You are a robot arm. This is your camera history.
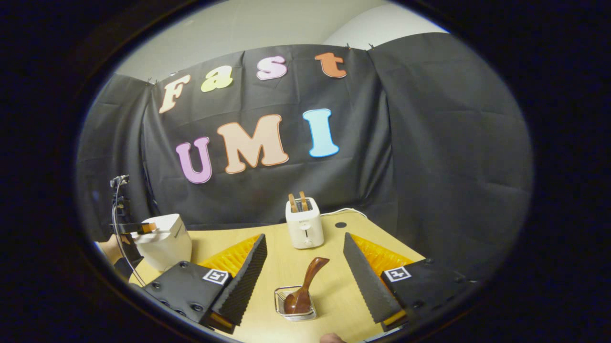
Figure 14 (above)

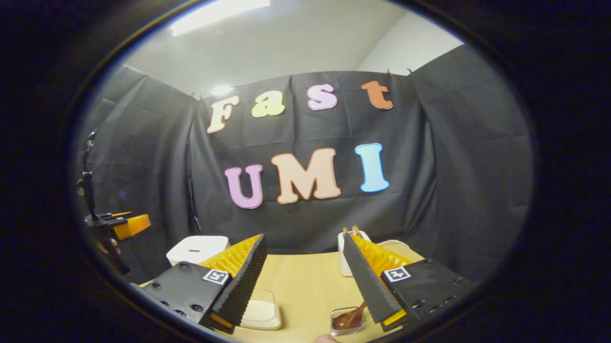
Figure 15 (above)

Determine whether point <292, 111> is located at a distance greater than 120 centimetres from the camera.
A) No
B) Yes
A) No
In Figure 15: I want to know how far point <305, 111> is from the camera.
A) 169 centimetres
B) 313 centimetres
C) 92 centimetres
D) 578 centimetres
C) 92 centimetres
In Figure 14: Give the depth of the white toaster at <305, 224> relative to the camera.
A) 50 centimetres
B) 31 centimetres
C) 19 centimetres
A) 50 centimetres
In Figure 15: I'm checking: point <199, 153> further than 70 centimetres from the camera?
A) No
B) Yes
B) Yes
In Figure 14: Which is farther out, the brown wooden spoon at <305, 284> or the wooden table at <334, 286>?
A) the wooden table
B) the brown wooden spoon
A) the wooden table
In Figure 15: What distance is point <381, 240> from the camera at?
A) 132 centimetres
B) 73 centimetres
B) 73 centimetres
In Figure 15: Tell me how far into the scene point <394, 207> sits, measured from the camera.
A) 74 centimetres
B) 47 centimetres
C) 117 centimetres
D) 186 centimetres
A) 74 centimetres
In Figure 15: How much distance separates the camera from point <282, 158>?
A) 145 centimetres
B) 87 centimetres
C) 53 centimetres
B) 87 centimetres
